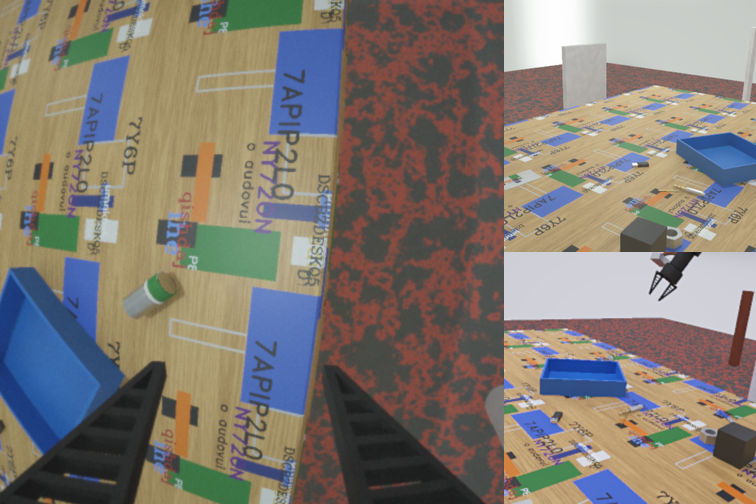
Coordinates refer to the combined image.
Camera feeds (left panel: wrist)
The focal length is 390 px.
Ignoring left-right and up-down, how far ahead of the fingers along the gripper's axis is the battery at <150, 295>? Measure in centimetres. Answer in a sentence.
In the pointing direction, the distance still to close between the jaws and the battery at <150, 295> is 21.5 cm.
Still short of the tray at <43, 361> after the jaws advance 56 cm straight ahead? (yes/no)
no
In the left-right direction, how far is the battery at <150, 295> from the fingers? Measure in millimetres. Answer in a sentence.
To be in line with the battery at <150, 295>, the fingertips should slide 90 mm to the left.
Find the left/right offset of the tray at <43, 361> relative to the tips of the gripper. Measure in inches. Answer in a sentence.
The arm's lateral step to align the jaws with the tray at <43, 361> is 10.5 in to the left.
